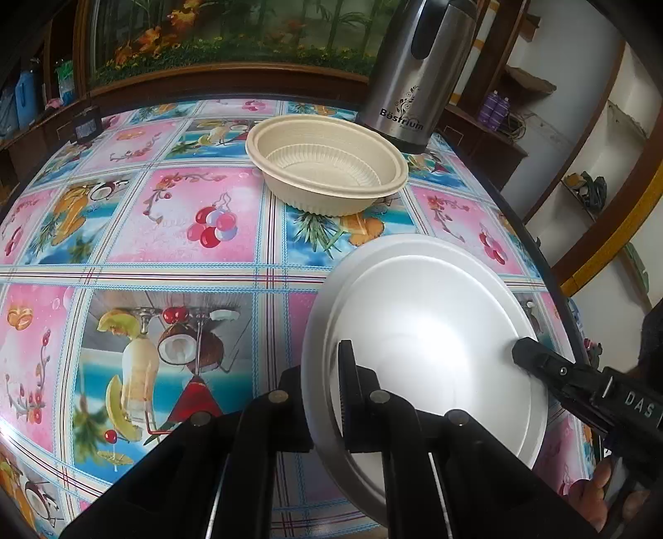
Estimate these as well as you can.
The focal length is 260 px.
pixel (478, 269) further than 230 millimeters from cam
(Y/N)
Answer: N
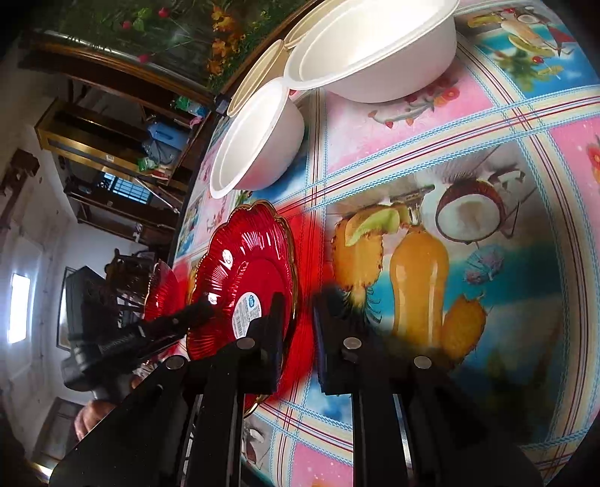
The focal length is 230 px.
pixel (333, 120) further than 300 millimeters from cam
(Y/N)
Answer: N
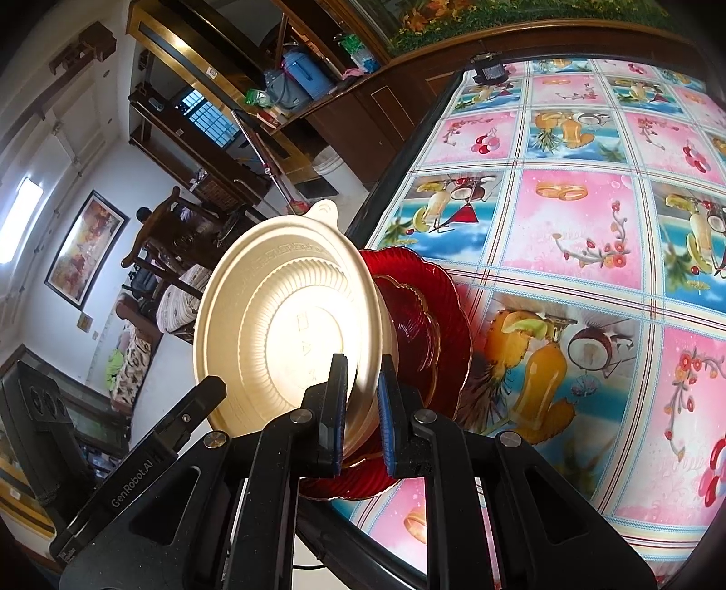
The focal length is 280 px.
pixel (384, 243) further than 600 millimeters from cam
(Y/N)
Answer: N
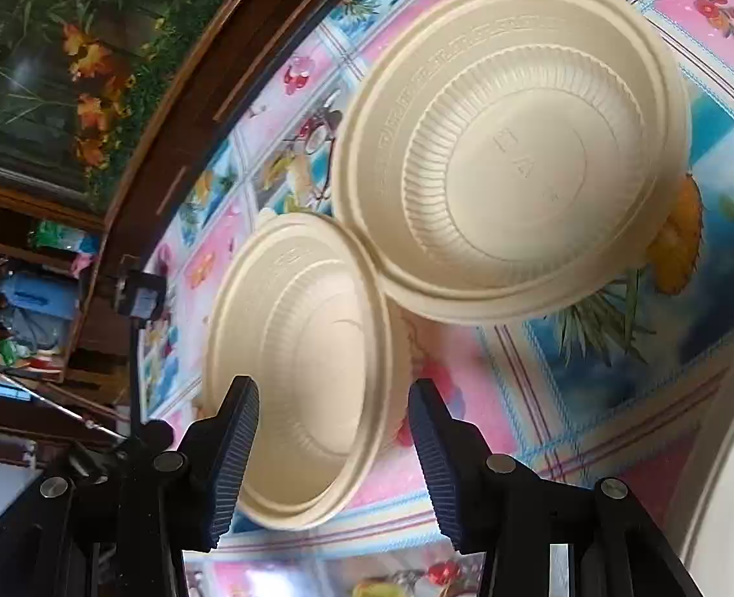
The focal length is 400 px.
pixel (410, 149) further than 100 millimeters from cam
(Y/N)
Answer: Y
